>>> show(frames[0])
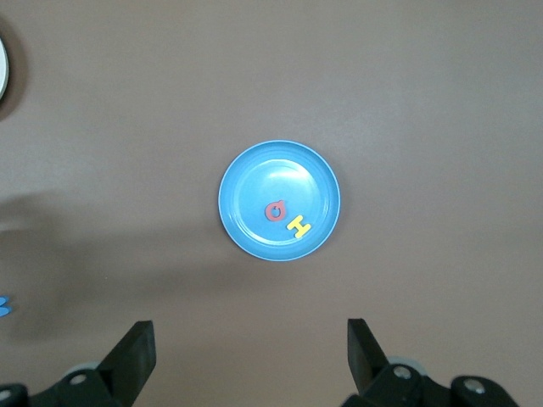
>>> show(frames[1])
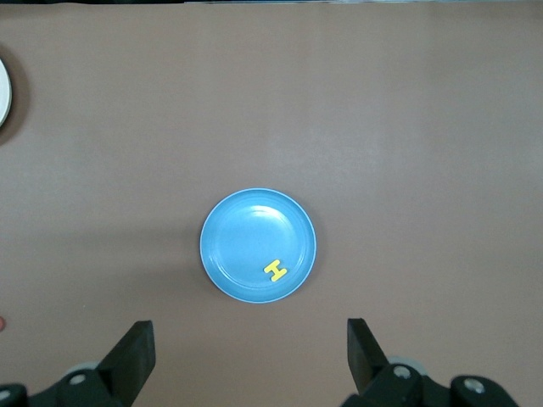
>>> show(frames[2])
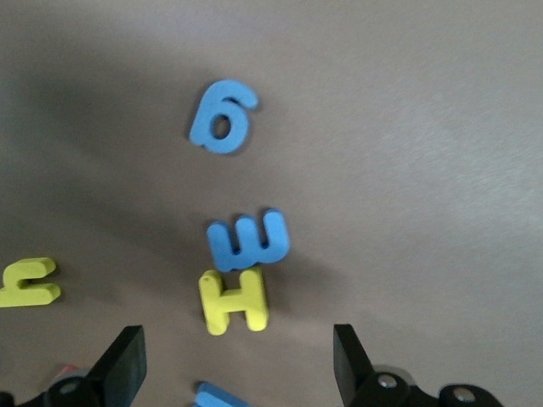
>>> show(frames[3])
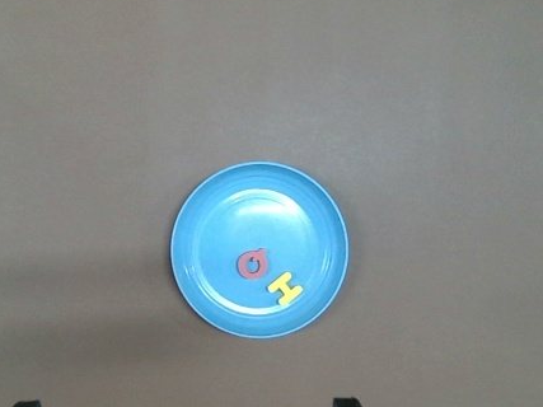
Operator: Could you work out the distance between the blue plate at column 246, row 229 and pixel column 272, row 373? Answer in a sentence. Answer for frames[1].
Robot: The vector from the blue plate at column 246, row 229 to pixel column 272, row 373 has a length of 26.7 cm.
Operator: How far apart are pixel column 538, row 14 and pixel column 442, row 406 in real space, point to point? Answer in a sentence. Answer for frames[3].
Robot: Measured point to point, pixel column 538, row 14 and pixel column 442, row 406 are 46.6 cm apart.
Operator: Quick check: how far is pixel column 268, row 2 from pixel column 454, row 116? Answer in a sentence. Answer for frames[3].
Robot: Pixel column 454, row 116 lies at a distance from pixel column 268, row 2 of about 24.9 cm.
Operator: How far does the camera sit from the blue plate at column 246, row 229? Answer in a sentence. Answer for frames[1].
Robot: The range from the camera to the blue plate at column 246, row 229 is 57.4 cm.
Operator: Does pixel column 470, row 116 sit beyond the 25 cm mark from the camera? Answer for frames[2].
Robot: No.
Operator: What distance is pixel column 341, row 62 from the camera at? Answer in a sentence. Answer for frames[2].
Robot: The distance between the lens and pixel column 341, row 62 is 16.6 cm.
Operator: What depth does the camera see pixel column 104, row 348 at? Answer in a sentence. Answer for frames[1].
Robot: Looking through the camera, pixel column 104, row 348 is about 58.5 cm away.
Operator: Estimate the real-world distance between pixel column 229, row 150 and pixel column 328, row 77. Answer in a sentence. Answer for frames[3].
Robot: Measured point to point, pixel column 229, row 150 and pixel column 328, row 77 are 14.1 cm apart.
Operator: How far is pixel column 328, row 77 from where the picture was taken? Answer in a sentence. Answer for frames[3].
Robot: Pixel column 328, row 77 has a depth from the camera of 57.8 cm.
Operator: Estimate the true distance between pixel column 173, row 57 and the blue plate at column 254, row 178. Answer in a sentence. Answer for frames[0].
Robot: Pixel column 173, row 57 and the blue plate at column 254, row 178 sit about 24.0 cm from each other.
